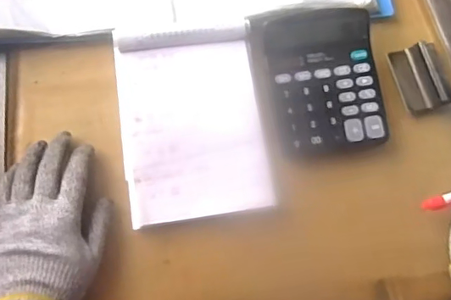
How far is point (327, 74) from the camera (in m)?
0.504
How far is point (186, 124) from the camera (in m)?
0.498
